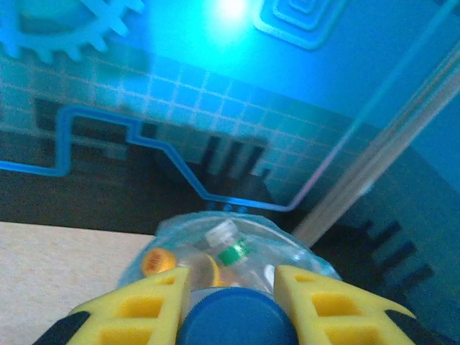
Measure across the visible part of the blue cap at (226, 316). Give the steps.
Actual size ≈ 2.3 cm
Edges: (187, 316), (287, 316)
Size in pixels = 287 - 187 = 100 px
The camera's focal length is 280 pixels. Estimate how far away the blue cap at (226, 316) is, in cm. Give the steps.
Depth = focal length × actual size / size in pixels = 280 × 2.3 / 100 = 6.4 cm
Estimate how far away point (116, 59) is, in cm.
37.6
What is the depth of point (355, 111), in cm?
49.0
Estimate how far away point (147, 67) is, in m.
0.391
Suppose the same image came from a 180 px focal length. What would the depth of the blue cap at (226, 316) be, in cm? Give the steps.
Depth = focal length × actual size / size in pixels = 180 × 2.3 / 100 = 4.1 cm
